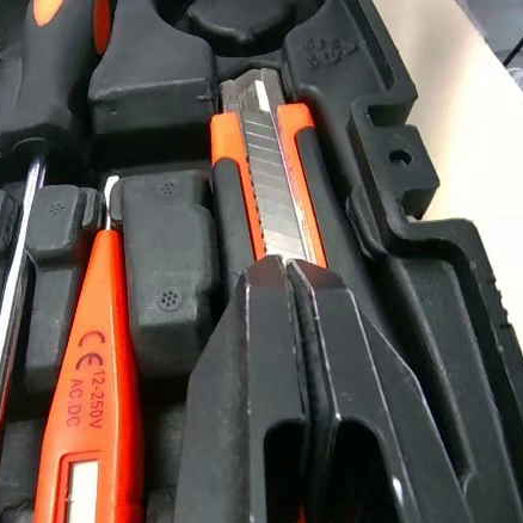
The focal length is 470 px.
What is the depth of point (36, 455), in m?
0.09
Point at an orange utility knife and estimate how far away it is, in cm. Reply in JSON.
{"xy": [265, 167], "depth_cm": 11.8}
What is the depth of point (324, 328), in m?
0.07
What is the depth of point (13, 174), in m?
0.13
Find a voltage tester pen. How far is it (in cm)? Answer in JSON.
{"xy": [86, 395], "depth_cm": 9.2}
